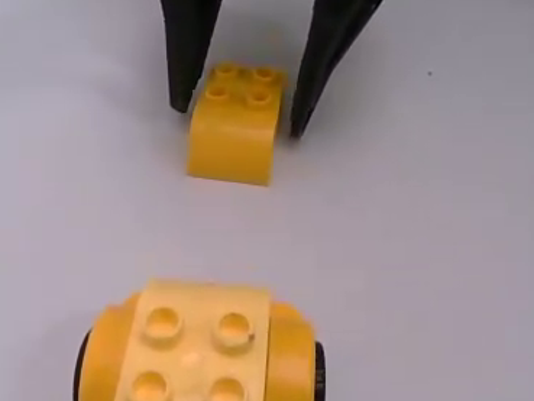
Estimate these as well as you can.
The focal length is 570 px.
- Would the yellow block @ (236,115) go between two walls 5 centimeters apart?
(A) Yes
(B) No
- A
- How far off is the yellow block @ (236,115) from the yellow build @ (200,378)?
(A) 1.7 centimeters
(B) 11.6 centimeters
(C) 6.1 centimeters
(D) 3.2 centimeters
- B
